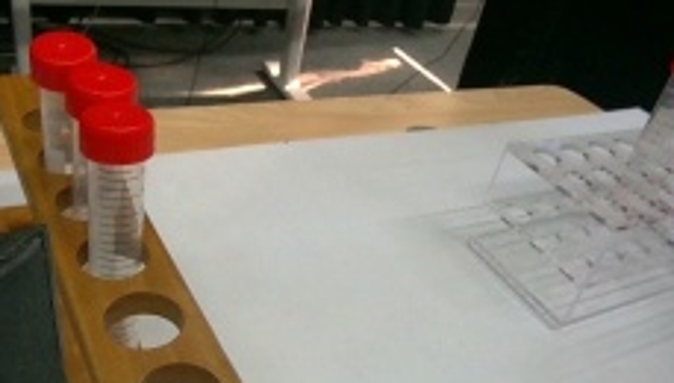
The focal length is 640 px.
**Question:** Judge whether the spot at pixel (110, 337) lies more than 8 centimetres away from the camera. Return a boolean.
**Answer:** True

